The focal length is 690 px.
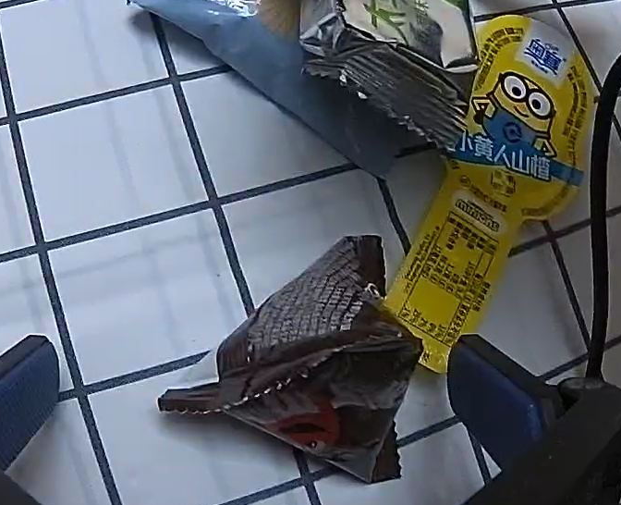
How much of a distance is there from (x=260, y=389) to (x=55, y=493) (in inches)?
2.38

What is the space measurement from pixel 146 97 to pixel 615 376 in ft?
0.537

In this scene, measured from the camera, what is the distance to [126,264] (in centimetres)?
17.2

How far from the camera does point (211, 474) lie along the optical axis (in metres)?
0.165

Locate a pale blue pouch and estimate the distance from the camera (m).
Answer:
(262, 27), 0.181 m

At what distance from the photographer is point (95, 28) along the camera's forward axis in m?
0.186

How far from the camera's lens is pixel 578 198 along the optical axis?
0.210 metres

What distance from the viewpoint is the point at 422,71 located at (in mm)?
165

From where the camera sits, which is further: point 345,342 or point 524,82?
point 524,82

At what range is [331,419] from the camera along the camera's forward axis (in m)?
0.149

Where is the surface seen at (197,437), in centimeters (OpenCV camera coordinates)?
(-2.7, 4.6, 16.6)

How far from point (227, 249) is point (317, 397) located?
0.052 metres

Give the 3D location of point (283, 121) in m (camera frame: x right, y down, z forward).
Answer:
(-0.008, -0.037, 0.192)

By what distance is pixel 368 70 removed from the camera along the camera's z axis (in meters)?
0.164

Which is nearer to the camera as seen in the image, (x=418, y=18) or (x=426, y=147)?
(x=418, y=18)

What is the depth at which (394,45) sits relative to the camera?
16.1 centimetres

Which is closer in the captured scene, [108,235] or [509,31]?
[108,235]

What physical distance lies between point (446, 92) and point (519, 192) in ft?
0.140
